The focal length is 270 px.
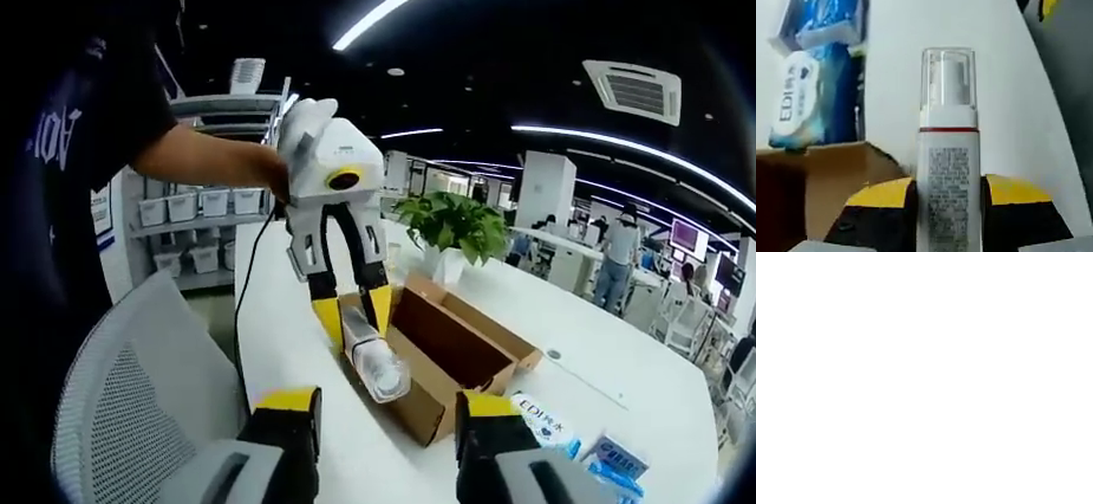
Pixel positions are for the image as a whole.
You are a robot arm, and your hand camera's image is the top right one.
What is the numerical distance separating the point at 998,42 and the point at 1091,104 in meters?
0.15

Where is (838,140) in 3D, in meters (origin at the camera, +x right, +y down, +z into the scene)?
(-0.098, 0.019, 0.302)

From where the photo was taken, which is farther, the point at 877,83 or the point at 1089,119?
the point at 877,83

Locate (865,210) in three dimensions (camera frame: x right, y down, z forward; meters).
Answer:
(-0.021, 0.030, 0.091)

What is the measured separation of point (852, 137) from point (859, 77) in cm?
9.1

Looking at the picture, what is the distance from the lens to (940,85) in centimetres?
12.4

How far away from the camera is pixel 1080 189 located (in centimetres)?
25.6

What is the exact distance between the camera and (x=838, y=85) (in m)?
0.33

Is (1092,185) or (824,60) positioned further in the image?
(824,60)

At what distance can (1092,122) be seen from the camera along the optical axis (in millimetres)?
267

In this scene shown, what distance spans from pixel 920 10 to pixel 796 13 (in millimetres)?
214

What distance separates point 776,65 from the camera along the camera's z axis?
41.6 centimetres

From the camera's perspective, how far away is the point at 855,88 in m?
0.36

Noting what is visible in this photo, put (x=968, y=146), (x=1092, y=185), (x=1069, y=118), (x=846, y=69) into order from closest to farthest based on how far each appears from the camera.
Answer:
1. (x=968, y=146)
2. (x=1092, y=185)
3. (x=1069, y=118)
4. (x=846, y=69)

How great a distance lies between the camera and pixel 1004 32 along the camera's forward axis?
0.34 m

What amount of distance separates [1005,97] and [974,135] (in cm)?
21.2

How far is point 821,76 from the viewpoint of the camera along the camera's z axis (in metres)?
0.30
